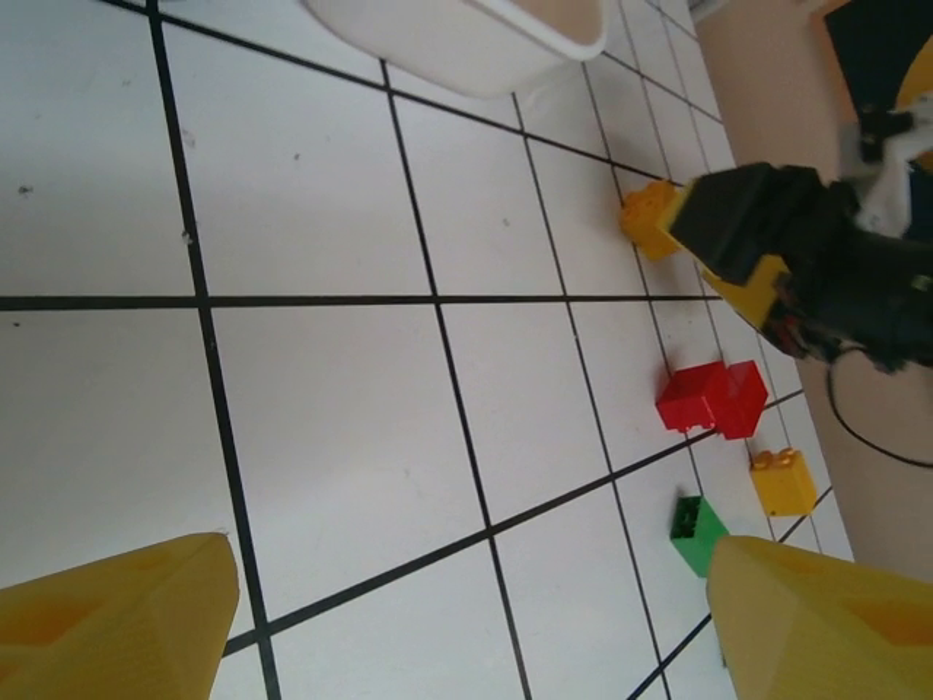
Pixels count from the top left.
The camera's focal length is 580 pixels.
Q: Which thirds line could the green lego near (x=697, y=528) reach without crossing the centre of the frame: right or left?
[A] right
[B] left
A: A
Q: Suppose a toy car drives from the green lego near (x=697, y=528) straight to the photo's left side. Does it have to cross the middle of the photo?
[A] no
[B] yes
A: B
